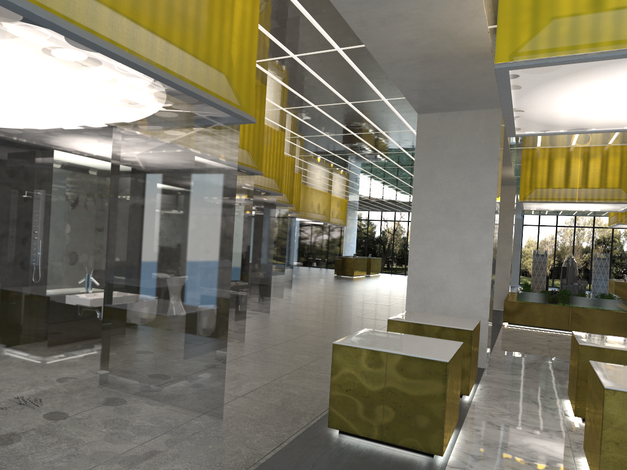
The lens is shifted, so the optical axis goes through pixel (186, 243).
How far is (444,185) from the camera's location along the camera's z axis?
11255 millimetres

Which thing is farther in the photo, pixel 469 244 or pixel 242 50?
pixel 469 244

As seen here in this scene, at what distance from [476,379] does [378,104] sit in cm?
692

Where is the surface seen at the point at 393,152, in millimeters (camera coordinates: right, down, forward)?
(7648, -3334, 19289)

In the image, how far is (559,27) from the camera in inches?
186

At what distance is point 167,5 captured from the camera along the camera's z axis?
509 centimetres

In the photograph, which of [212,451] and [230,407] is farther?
[230,407]

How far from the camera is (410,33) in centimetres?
729

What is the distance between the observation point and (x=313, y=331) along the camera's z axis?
1396 centimetres

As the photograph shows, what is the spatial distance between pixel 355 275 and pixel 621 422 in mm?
36882

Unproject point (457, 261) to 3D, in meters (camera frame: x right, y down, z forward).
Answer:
(5.74, 0.40, 11.10)

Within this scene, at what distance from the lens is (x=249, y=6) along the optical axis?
6500 mm

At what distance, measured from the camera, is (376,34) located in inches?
291

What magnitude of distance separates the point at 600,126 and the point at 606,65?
9.11 feet

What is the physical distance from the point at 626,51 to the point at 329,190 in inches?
1172

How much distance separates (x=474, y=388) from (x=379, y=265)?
40059mm

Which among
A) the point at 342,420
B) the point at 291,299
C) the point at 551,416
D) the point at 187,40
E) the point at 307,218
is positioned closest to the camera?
the point at 187,40

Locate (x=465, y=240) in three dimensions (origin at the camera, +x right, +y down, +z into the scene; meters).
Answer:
(5.87, -0.05, 11.02)

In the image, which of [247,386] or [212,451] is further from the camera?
[247,386]

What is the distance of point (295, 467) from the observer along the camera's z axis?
214 inches

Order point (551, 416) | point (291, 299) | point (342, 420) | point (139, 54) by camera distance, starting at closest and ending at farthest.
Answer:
point (139, 54)
point (342, 420)
point (551, 416)
point (291, 299)

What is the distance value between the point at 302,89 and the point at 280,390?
7.08m

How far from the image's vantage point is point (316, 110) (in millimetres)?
13872
